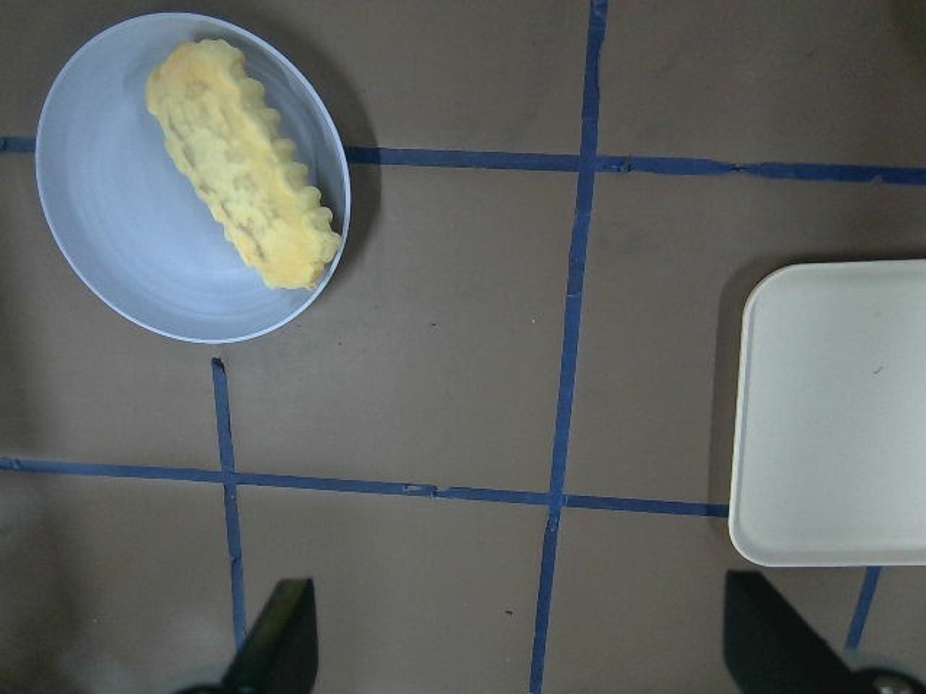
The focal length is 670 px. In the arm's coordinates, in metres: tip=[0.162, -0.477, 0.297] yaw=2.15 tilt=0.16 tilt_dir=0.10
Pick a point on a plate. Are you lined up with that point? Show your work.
Plate: at (828, 492)
Spot straight below the gripper: (517, 318)
Error right in the image ≈ 0.216 m
Error up in the image ≈ -0.128 m
Image right, in the arm's axes = (cos(yaw), sin(yaw)) = (cos(2.15), sin(2.15)) = (-0.547, 0.837)
Image up, in the arm's axes = (-sin(yaw), cos(yaw)) = (-0.837, -0.547)
Move = error right × image right + error up × image up = 0.216 × (-0.547, 0.837) + (-0.128) × (-0.837, -0.547) = (-0.011, 0.251) m
Goal = tip + move = (0.162, -0.477) + (-0.011, 0.251) = (0.151, -0.226) m
Length of the move = √((-0.011)² + 0.251²) = 0.251 m
Lined up (within 0.02 m)? 0.251 ≥ 0.02, so no
